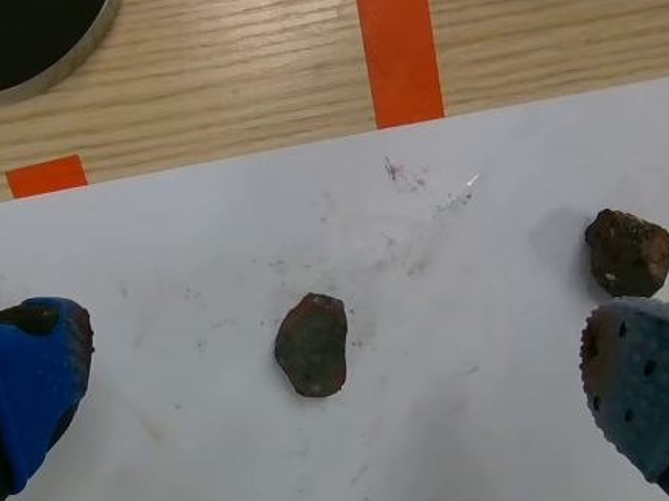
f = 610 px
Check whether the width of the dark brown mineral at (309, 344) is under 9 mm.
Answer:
no
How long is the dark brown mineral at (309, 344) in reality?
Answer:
29 mm
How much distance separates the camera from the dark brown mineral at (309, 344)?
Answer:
164 mm
